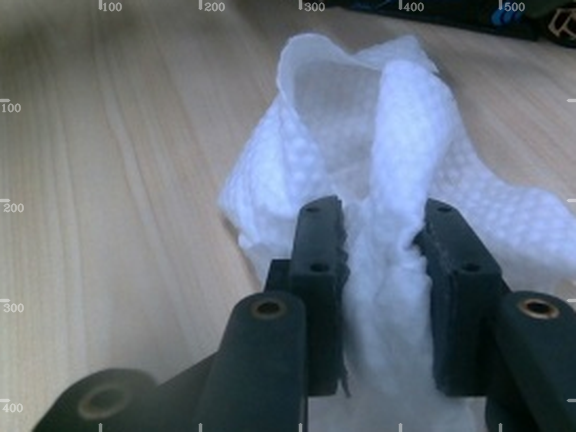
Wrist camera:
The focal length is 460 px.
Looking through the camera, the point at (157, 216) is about 14.7 centimeters away.
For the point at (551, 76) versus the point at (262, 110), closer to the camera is the point at (551, 76).
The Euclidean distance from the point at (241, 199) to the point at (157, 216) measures 4.3 centimeters.
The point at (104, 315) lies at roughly 13.4 centimeters from the camera.
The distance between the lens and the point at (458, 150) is 10.3 centimeters.
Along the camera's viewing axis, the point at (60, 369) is 13.0 centimeters out.
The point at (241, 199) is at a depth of 11.5 centimeters.
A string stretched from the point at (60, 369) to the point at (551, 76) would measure 16.2 centimeters.
